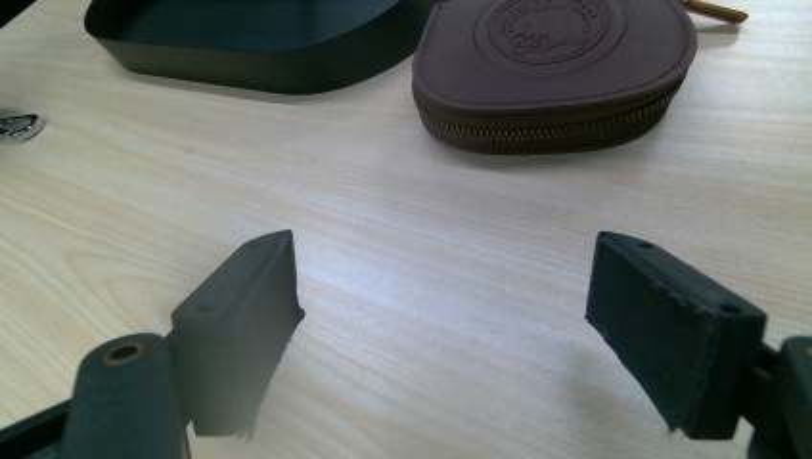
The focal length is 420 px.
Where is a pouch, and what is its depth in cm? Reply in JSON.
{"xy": [560, 65], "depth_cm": 15.9}
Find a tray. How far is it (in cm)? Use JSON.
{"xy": [259, 62], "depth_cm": 22.3}
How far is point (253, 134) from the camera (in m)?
0.228
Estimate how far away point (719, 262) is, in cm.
13.3
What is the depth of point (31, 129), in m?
0.296
